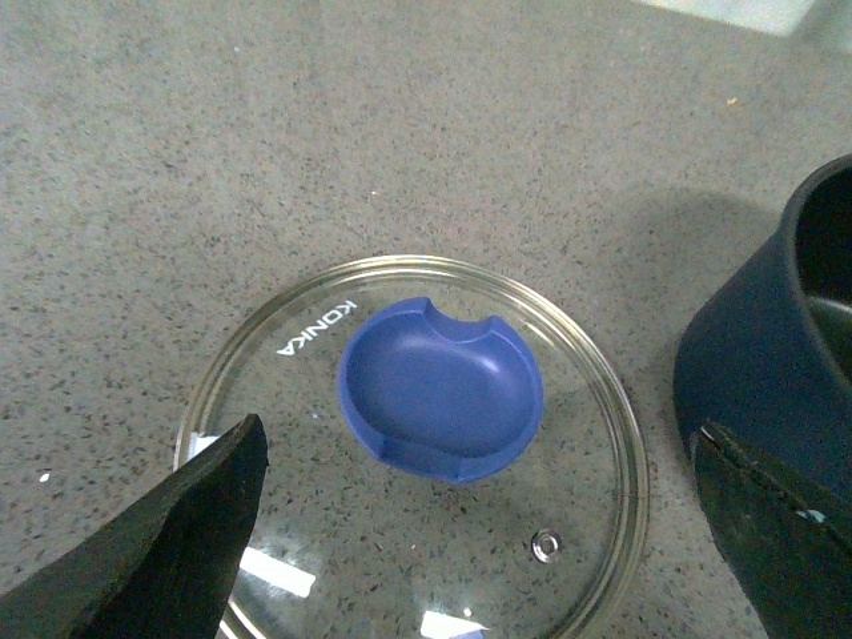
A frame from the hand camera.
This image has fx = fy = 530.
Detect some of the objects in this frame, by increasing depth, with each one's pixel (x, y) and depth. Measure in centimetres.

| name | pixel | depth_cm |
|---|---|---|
| dark blue pot | [767, 360] | 16.4 |
| glass pot lid | [345, 542] | 17.5 |

